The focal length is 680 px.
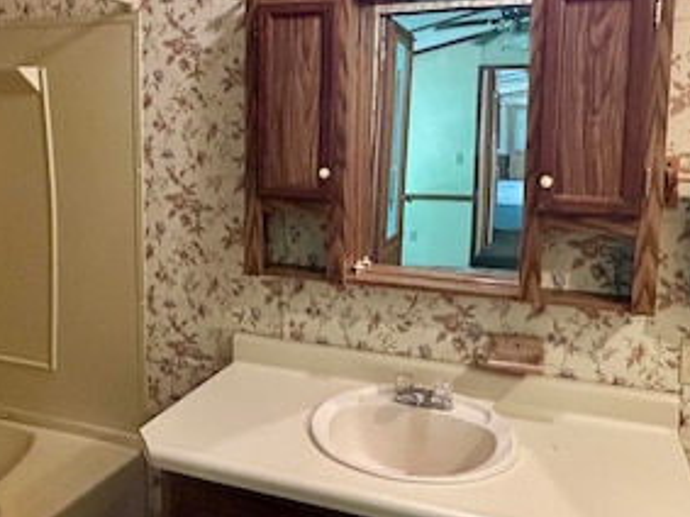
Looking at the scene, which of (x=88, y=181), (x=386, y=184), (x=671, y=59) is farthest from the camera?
(x=88, y=181)

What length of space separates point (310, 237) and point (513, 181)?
600mm

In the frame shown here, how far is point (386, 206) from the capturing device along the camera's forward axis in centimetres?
178

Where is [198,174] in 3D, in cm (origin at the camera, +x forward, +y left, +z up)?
(197, 43, 26)

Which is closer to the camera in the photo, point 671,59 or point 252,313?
point 671,59

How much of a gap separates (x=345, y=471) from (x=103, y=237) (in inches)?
45.2

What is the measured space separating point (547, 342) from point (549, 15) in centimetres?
80

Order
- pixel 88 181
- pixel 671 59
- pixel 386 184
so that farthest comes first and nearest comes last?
pixel 88 181 → pixel 386 184 → pixel 671 59

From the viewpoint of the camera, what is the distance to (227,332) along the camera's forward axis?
2.05m

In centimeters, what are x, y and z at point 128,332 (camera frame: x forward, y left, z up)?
(217, 69, -22)

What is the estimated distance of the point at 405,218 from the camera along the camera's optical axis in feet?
5.83

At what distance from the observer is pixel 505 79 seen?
162cm

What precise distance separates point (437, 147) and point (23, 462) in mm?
1574

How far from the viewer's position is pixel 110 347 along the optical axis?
7.21 ft

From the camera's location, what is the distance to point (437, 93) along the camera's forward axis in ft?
5.58

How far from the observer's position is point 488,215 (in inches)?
66.4

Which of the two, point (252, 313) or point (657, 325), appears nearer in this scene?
point (657, 325)

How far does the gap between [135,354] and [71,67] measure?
925mm

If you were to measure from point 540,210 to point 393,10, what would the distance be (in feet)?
2.05

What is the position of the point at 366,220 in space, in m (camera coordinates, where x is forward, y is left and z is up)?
(1.78, -0.06, 0.11)

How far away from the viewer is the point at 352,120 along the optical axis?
166 cm

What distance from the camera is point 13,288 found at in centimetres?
229

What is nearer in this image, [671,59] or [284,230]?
[671,59]
